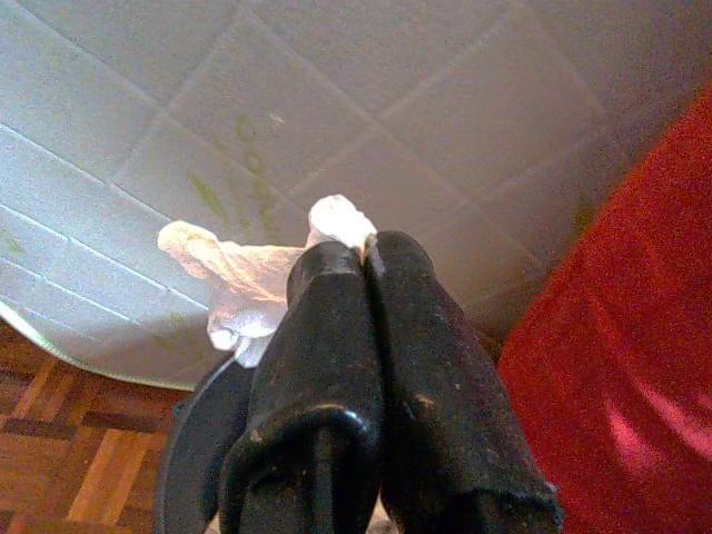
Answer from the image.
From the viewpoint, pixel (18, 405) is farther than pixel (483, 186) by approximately 438 mm.
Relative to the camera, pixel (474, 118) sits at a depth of 288 mm.
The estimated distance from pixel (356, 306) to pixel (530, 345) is 278 mm.
